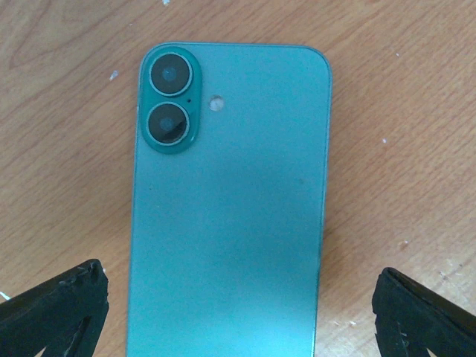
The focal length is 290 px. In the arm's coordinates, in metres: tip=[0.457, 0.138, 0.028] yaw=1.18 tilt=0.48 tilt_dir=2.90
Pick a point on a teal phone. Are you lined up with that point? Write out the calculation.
Teal phone: pixel (233, 117)
Spot straight below the gripper: (244, 265)
Error right in the picture ≈ -0.004 m
Error up in the picture ≈ 0.055 m
Picture right, in the arm's axes = (cos(yaw), sin(yaw)) = (cos(1.18), sin(1.18)) = (0.381, 0.925)
Picture up, in the arm's axes = (-sin(yaw), cos(yaw)) = (-0.925, 0.381)
Move = error right × picture right + error up × picture up = -0.004 × (0.381, 0.925) + 0.055 × (-0.925, 0.381) = (-0.052, 0.017) m
Target = tip + move = (0.457, 0.138) + (-0.052, 0.017) = (0.405, 0.155) m
Distance to move = √((-0.052)² + 0.017²) = 0.055 m
Lined up (within 0.02 m)? 0.055 ≥ 0.02, so no
